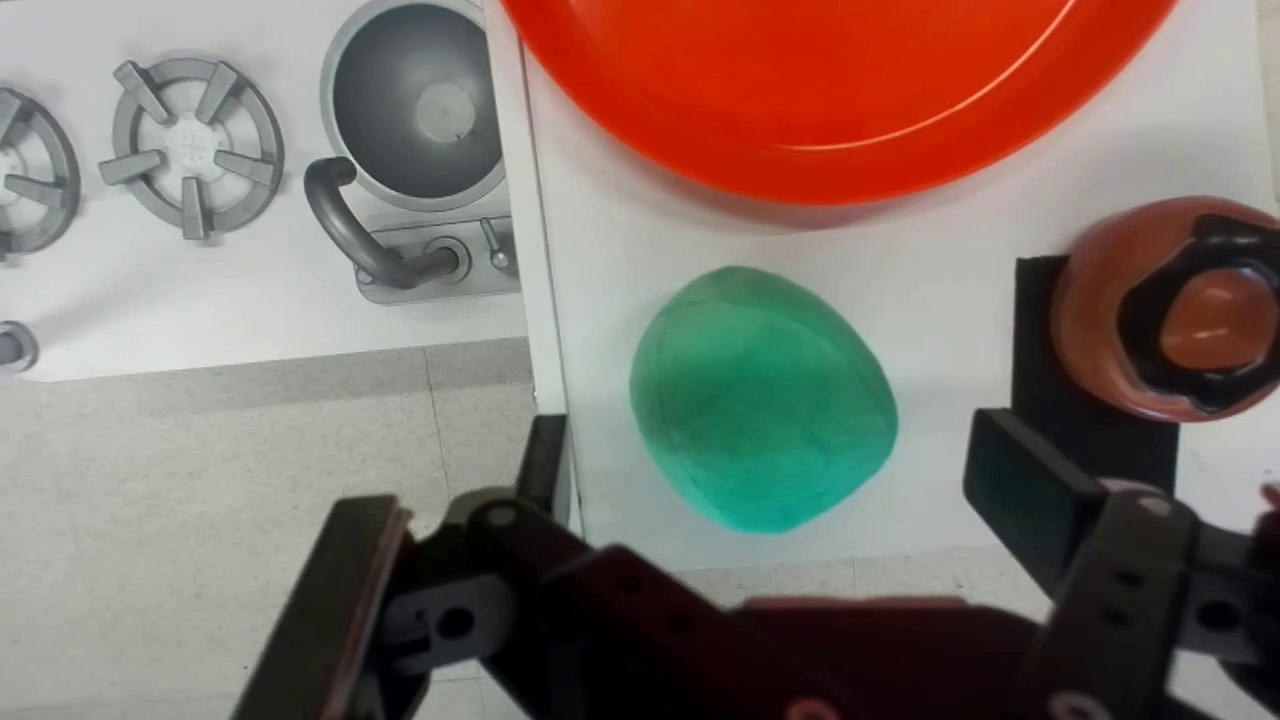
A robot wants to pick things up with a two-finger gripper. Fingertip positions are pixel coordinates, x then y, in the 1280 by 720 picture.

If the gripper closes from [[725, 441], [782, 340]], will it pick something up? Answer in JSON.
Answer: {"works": false, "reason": "too_narrow"}

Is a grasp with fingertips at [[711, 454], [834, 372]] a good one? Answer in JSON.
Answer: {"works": false, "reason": "too_narrow"}

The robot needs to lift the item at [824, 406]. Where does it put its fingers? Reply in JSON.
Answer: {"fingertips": [[606, 432], [908, 331]]}

